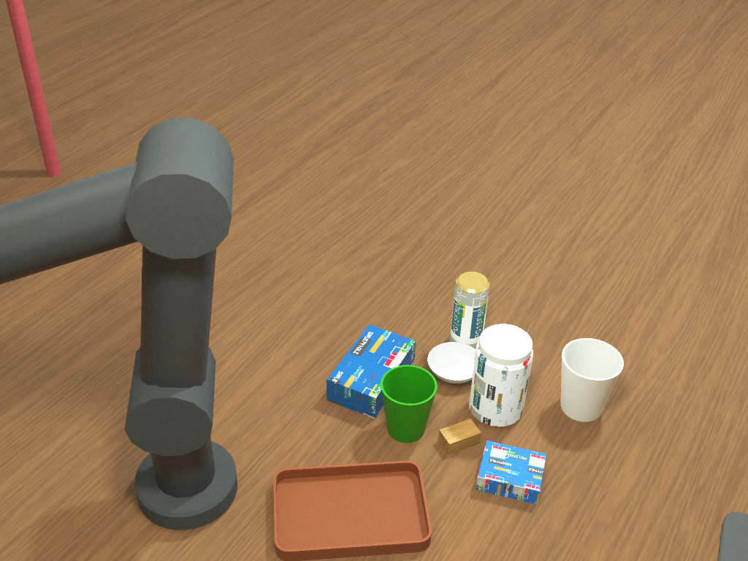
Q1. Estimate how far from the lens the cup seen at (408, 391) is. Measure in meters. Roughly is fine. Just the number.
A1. 1.3

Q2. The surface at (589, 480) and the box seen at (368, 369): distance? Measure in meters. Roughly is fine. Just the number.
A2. 0.4

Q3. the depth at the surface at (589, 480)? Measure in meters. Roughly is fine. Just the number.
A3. 1.3

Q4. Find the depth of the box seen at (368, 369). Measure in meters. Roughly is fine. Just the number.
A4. 1.4

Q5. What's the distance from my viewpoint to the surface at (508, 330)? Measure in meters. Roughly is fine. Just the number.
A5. 1.3

